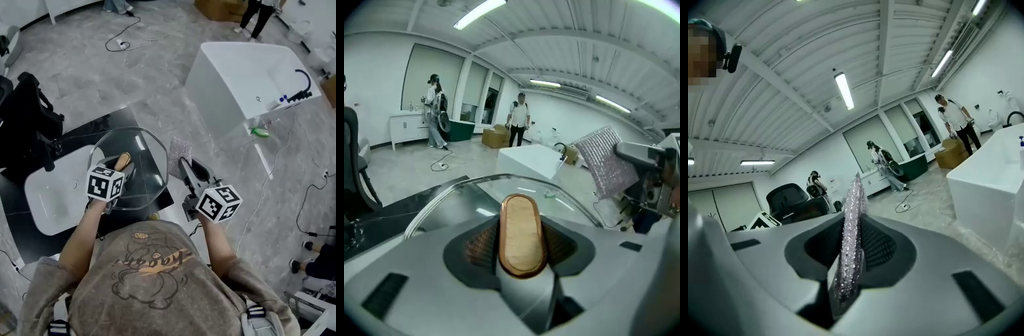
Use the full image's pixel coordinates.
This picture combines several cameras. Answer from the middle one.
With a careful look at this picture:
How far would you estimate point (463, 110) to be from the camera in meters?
3.035

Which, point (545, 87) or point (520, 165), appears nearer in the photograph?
point (520, 165)

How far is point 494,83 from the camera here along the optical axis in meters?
3.191

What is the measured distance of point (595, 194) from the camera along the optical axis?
6.455 feet

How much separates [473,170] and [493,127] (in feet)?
6.170

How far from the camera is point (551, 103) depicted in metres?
3.766

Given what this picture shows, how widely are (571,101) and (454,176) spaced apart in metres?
4.868

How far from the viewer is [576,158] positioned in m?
3.617

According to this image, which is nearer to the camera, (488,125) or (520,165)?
(520,165)

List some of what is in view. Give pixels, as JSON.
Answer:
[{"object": "wooden knob", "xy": [521, 236]}]

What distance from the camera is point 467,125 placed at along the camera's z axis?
2.677 meters

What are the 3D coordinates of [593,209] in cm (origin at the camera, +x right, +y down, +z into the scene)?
(155.8, 80.7, 147.5)

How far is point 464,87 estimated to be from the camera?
2439 mm

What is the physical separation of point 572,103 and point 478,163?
438.8 centimetres

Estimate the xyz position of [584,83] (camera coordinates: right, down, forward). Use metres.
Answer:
(2.072, -2.484, 1.903)

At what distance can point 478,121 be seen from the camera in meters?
3.588

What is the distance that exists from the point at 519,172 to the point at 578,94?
12.944ft

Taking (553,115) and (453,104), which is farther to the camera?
(553,115)
